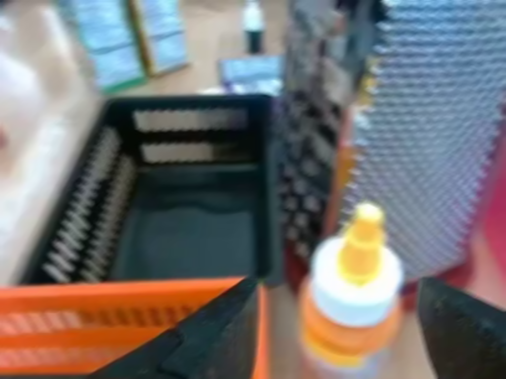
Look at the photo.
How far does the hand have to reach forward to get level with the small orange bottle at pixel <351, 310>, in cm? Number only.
1.3
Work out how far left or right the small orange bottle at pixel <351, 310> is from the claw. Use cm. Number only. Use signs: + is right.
+0.6
